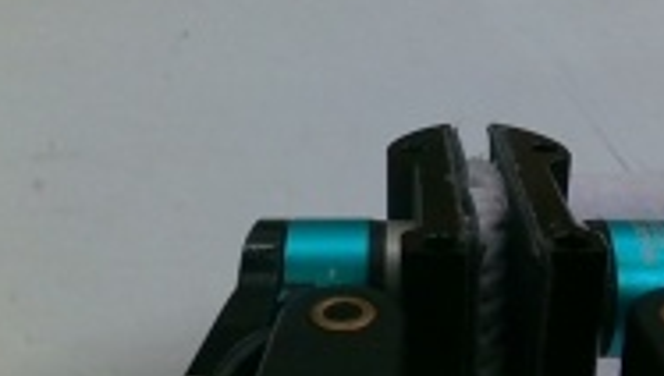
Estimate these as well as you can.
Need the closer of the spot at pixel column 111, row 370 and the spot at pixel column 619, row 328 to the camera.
The spot at pixel column 619, row 328.
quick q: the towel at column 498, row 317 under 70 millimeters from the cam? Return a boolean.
False
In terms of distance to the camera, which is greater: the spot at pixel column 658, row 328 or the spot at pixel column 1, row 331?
The spot at pixel column 1, row 331.
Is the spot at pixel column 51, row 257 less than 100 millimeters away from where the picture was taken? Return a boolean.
False
